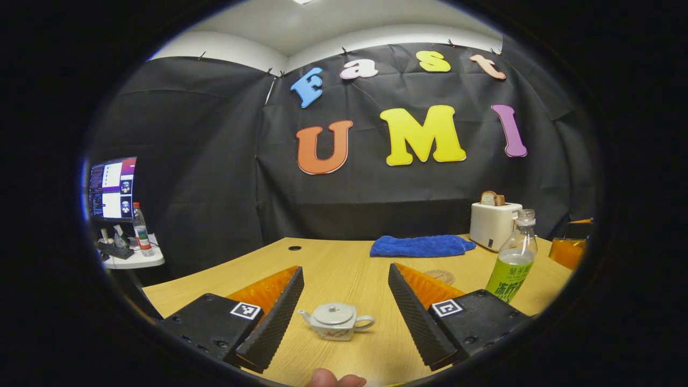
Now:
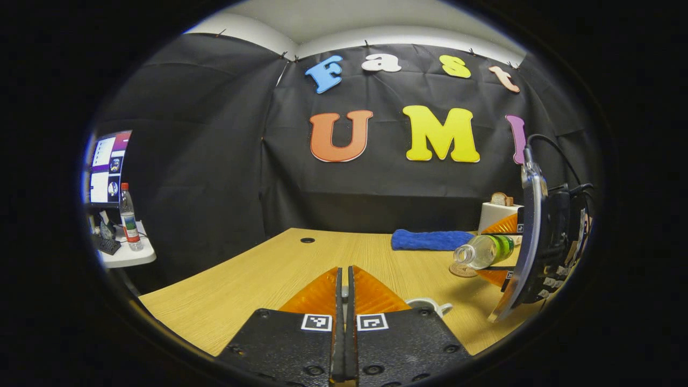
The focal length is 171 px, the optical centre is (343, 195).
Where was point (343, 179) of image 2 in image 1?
[328, 189]
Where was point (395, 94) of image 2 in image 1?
[373, 100]
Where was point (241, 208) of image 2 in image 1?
[241, 220]
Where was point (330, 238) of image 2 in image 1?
[316, 246]
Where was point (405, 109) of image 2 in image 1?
[382, 115]
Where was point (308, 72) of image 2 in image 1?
[293, 87]
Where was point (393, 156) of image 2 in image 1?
[374, 163]
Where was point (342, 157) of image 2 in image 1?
[326, 168]
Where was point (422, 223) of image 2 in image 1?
[408, 228]
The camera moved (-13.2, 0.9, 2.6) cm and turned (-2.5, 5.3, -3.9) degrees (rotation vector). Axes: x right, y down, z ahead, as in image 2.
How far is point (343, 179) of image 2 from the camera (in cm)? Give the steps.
Match in image 1: (328, 189)
Lens distortion: small
Corrected for the turn = (328, 189) rotated by (2.5, -5.3, 3.9) degrees = (313, 180)
Disparity in x = 313 − 343 = -30 px
Pixels from centre = 313 − 343 = -30 px
Depth = (focal length × move right − pixels from centre × move ahead) ÷ disparity = (171 × (-13.2) − (-30) × 2.6) ÷ (-30) = (-2257.2 − (-78)) ÷ (-30) = -2179.2 ÷ (-30) = 72.6 cm
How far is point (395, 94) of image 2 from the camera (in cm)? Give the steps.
Match in image 1: (373, 100)
Lens distortion: too large to triangulate
Depth by eye ≈ 65.2 cm
